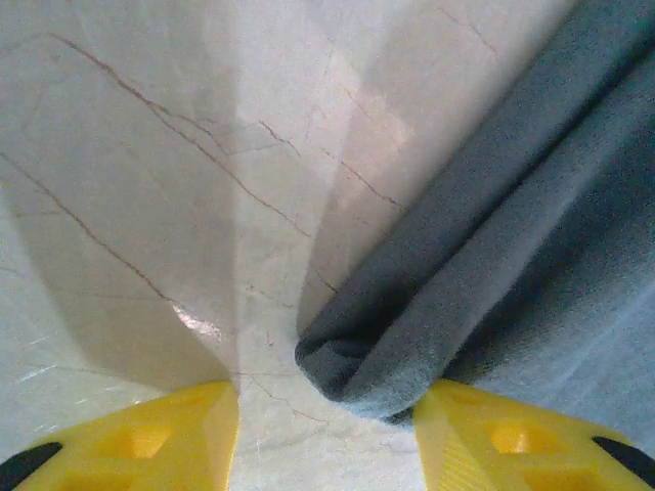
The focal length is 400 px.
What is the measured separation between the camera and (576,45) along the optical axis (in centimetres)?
7.8

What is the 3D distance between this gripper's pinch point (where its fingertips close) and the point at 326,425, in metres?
0.026

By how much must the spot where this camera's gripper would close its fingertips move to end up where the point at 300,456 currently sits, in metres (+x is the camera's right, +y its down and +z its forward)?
(-0.007, 0.026, 0.023)

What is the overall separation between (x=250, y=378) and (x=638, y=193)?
0.322ft

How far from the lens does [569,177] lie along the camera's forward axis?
7.8 centimetres

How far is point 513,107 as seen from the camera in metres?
0.079

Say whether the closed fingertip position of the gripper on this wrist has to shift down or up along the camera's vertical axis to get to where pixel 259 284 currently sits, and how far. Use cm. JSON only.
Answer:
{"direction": "up", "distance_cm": 2.8}

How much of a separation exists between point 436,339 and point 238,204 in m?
0.045

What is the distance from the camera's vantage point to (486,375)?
9.5 cm

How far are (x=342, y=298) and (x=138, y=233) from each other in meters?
0.042

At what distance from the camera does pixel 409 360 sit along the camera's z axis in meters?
0.077

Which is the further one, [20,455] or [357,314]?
[357,314]

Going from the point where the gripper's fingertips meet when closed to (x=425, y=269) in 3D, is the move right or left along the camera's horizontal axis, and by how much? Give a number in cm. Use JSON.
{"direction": "right", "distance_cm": 2.1}

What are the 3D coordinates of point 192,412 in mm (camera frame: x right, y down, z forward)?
(-24, 30, 73)

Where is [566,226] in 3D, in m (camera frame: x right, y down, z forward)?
(0.055, -0.005, 0.089)

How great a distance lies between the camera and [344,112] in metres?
0.069

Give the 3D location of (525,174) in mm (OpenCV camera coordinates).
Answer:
(41, -15, 80)

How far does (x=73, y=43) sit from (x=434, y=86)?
58 mm

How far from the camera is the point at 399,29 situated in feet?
0.217

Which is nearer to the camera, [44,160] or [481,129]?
[44,160]

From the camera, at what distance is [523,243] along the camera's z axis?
78mm

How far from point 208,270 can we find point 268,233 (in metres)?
0.013

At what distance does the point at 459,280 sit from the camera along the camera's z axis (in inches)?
3.09

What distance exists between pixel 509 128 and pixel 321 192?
3.9 centimetres
